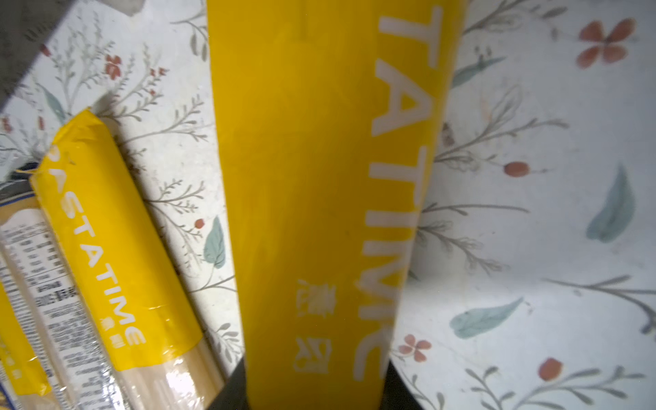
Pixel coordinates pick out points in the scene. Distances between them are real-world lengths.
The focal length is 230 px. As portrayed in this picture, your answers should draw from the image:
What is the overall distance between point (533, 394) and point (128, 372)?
236mm

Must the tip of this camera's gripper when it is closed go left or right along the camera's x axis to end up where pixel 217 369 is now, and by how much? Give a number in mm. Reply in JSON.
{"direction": "left", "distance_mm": 70}

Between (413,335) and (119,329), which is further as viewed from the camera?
(119,329)

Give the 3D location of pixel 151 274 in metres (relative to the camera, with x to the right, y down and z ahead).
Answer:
(-0.103, 0.044, 0.145)

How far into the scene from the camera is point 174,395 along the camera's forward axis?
0.499 ft

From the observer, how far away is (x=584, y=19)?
0.245 feet

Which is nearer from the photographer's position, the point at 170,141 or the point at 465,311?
the point at 465,311

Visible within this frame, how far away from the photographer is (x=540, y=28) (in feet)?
0.256

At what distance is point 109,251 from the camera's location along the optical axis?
0.457 feet

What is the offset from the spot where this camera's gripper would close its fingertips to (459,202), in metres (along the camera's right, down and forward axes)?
(0.062, -0.050, 0.003)

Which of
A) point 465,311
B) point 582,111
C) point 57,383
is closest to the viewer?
point 582,111

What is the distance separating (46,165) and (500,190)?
0.242 m

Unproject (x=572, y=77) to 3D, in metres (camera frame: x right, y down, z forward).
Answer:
(0.088, -0.039, 0.078)

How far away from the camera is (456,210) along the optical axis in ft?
0.321

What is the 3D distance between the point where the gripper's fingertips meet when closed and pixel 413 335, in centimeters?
5.7

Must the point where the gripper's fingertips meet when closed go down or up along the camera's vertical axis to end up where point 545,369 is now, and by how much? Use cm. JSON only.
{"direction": "down", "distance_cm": 1.9}

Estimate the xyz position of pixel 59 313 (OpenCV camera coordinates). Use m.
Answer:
(-0.206, 0.086, 0.184)

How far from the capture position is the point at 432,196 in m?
0.100

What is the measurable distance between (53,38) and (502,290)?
0.291 m

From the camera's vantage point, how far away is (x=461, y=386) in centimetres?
11.4

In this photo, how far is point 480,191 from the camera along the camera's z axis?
94mm

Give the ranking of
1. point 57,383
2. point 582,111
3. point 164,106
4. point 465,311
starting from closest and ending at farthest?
1. point 582,111
2. point 465,311
3. point 164,106
4. point 57,383

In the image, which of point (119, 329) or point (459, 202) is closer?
point (459, 202)

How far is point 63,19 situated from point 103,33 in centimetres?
3.6

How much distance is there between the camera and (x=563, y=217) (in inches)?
3.43

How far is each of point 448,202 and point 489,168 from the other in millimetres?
19

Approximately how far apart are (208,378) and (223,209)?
0.112m
